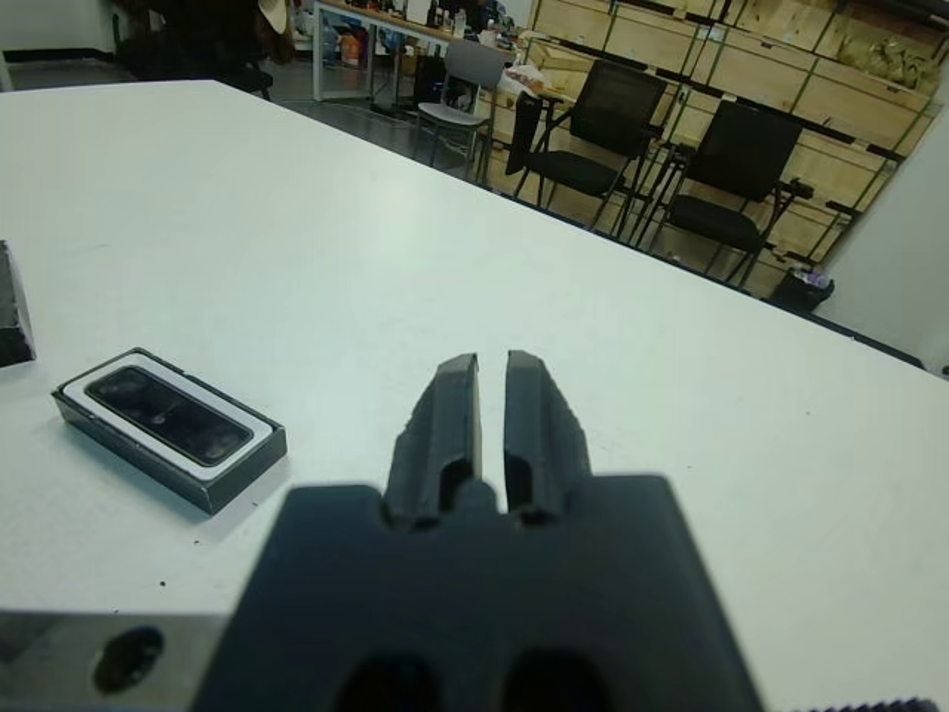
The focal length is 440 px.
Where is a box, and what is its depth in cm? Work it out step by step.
Position in the image: (183, 430)
Edge pixels: (89, 371), (257, 477)
Size in the image = √((257 - 89)² + (477 - 371)²) = 199 px
Real size ≈ 10.7 cm
Distance from the camera = focal length · real size / size in the image = 440 · 10.7 / 199 = 23.7 cm
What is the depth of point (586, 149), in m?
2.40
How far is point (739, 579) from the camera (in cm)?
25.5
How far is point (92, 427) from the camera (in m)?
0.22
